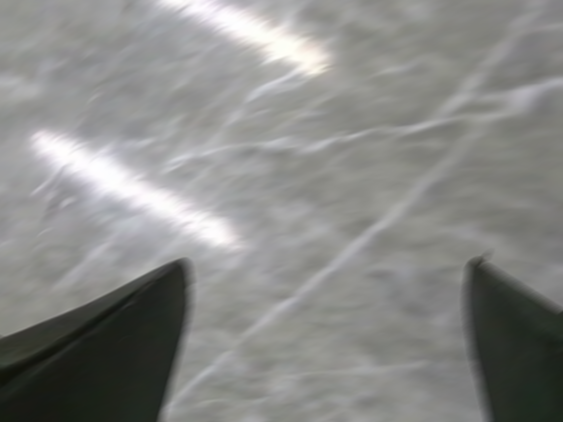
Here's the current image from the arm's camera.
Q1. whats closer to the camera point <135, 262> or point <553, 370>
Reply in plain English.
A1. Point <553, 370>, it seems.

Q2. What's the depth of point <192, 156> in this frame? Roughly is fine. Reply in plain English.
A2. It's 0.32 m away.

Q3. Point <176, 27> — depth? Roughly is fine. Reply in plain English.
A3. Its depth is about 0.31 m.

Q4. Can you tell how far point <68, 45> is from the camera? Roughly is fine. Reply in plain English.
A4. Around 0.33 m.

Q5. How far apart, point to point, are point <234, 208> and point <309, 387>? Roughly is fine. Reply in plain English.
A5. Approximately 0.12 m.

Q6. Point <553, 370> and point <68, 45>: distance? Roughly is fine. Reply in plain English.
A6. They're about 0.33 m apart.

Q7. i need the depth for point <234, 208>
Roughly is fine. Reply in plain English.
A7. The depth is 0.32 m.

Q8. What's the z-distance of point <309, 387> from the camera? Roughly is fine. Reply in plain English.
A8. 0.33 m from the camera.

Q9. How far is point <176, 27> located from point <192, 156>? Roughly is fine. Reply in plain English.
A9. It comes to 0.08 m.

